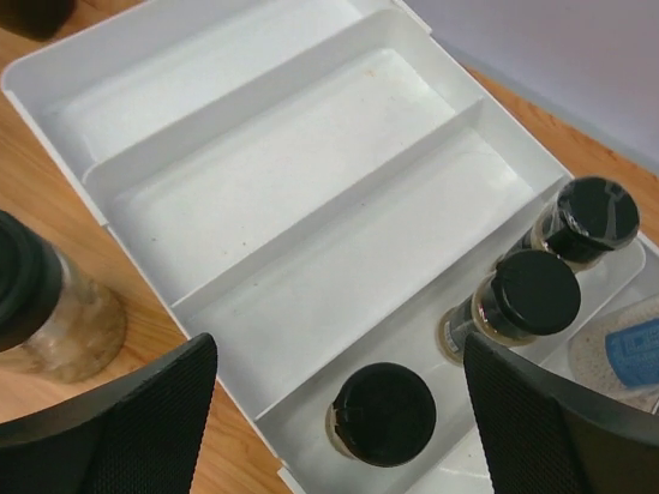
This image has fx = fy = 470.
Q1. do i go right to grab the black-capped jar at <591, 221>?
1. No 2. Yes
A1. 2. Yes

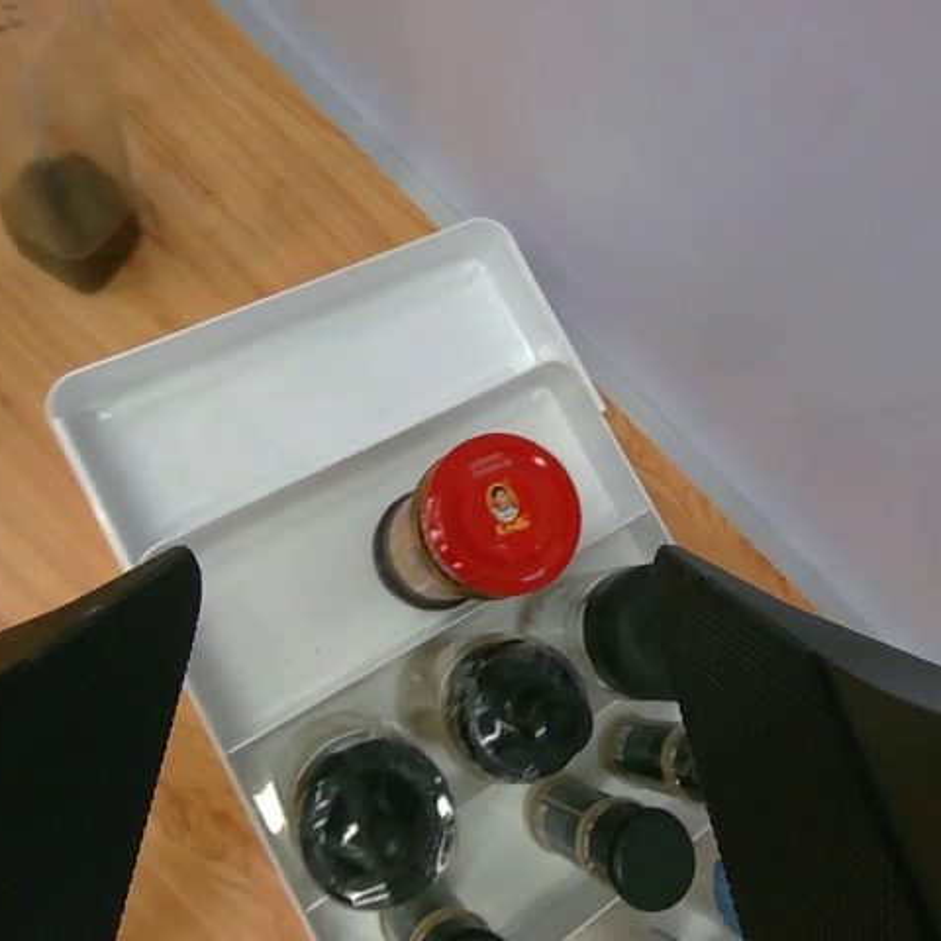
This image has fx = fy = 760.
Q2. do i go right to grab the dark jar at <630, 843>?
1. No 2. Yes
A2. 2. Yes

